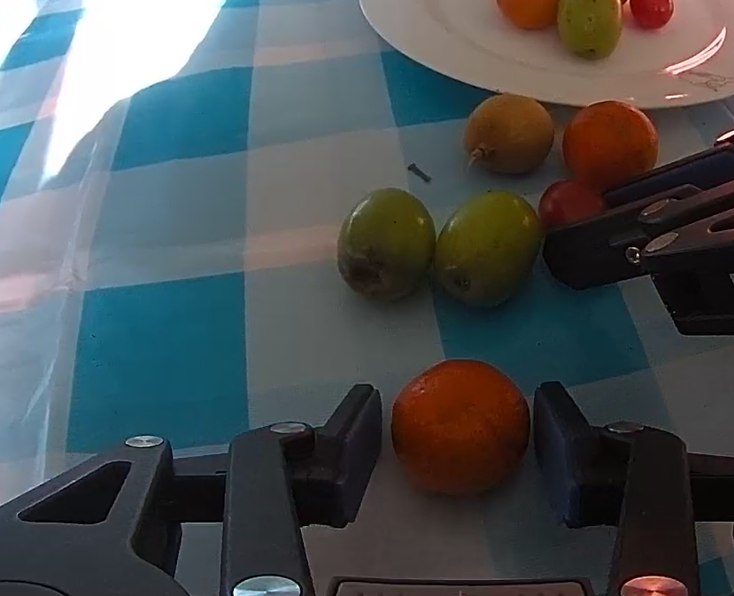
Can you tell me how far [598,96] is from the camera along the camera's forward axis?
8.61 inches

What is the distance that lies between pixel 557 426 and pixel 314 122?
169mm

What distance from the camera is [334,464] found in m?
0.105

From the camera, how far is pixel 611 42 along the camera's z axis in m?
0.238

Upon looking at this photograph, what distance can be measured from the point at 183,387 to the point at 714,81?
21.8 centimetres

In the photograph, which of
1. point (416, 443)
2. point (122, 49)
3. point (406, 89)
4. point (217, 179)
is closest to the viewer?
point (416, 443)

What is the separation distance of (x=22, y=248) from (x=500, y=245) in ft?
0.573

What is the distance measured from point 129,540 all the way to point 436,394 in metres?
0.087

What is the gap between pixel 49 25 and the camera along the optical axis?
33.8cm

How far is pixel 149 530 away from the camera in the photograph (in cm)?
8.0

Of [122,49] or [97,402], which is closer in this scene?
[97,402]

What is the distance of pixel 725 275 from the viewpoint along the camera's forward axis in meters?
0.099

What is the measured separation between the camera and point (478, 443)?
14.3cm

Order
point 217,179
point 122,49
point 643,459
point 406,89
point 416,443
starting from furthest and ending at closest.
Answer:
1. point 122,49
2. point 406,89
3. point 217,179
4. point 416,443
5. point 643,459

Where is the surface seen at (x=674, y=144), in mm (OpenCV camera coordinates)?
(112, -55, 219)

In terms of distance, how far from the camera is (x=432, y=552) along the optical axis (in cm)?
15.3

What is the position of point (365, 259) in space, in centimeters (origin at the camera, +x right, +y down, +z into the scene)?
(-0.1, -1.0, 18.3)

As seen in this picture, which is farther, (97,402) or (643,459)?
(97,402)

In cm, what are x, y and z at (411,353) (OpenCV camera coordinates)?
(1.2, 1.6, 18.5)

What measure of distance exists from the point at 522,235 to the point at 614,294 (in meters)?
0.038

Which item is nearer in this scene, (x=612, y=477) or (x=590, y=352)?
(x=612, y=477)

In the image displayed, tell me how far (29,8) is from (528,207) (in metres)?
0.353

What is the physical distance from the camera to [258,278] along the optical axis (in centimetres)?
20.6
